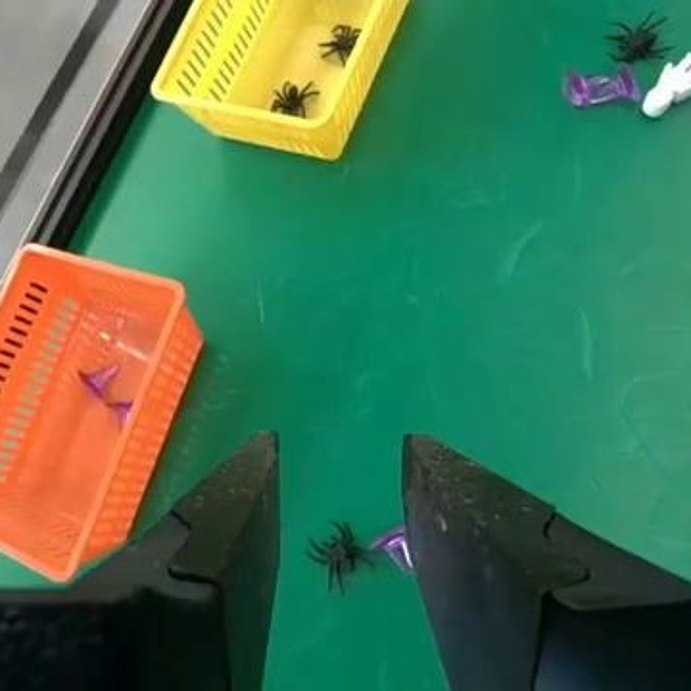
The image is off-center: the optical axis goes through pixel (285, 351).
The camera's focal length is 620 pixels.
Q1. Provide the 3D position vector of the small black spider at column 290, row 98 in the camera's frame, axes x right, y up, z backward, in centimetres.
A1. (0.3, 15.6, -38.4)

